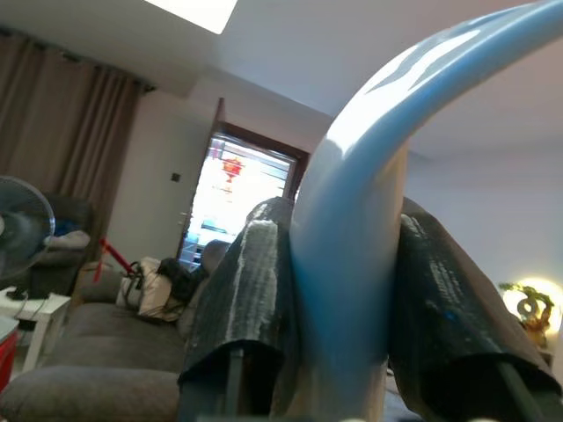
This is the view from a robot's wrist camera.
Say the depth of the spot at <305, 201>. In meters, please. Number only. 0.068
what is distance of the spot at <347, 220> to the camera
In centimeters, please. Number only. 6.3
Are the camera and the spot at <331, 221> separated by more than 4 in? no
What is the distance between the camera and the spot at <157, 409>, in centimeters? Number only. 91.4
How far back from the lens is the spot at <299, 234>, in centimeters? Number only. 6.8
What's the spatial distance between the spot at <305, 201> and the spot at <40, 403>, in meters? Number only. 1.075
